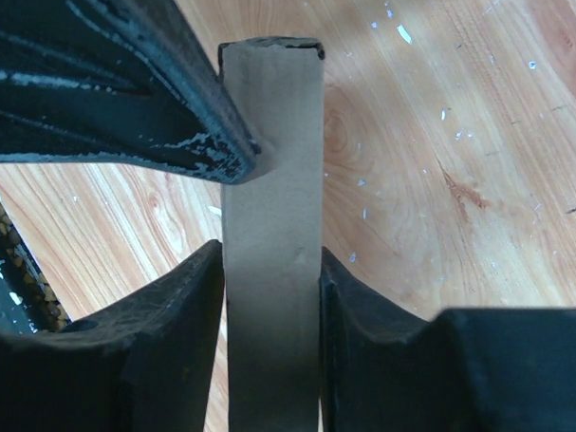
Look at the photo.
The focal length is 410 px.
Right now, the small brown cardboard paper box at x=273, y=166 is 0.055m from the gripper tips.
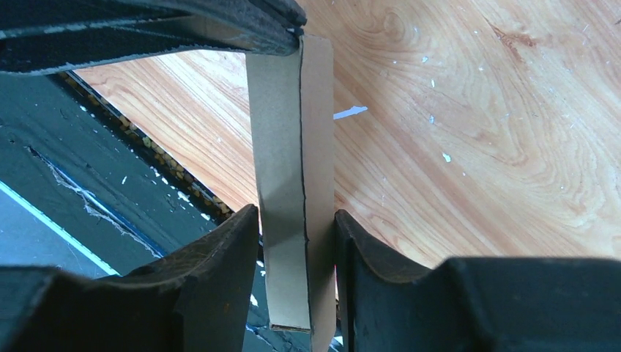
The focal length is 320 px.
Right now, the box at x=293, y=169 is 0.036m from the gripper tips.
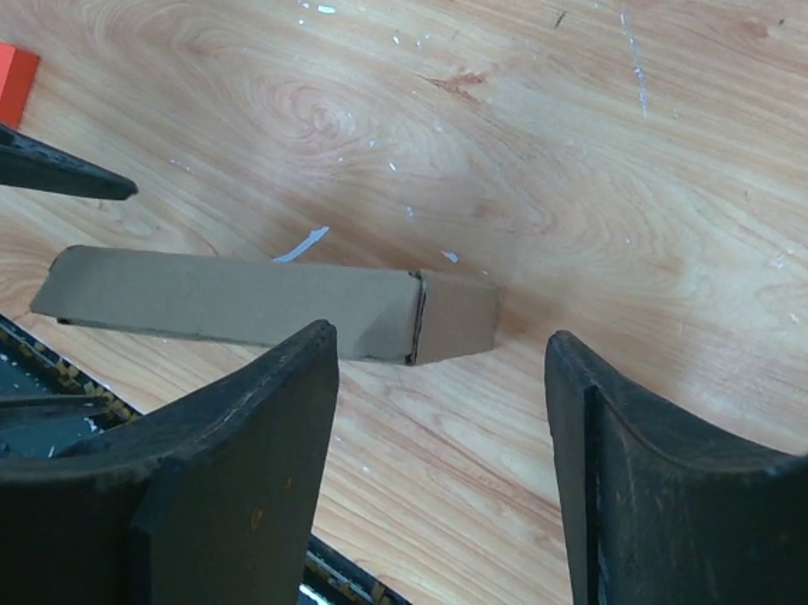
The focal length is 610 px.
Right now, the small orange-red cube is 0.303m from the gripper tips.
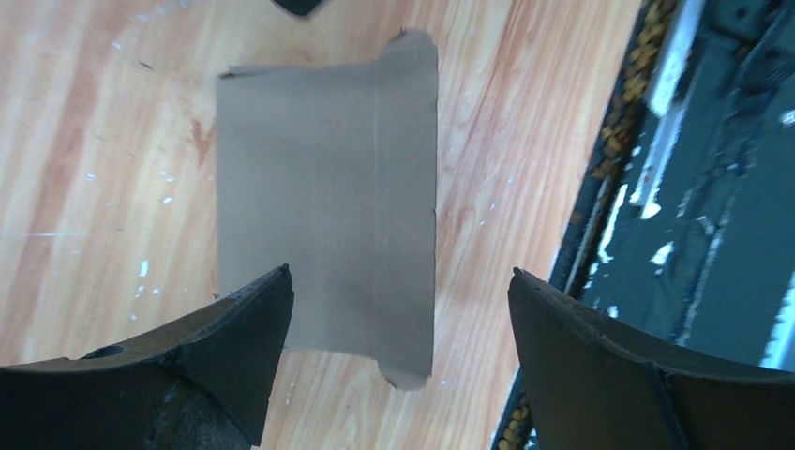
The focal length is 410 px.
Right now, the paper box at x=328, y=216 is 0.074m from the gripper tips.
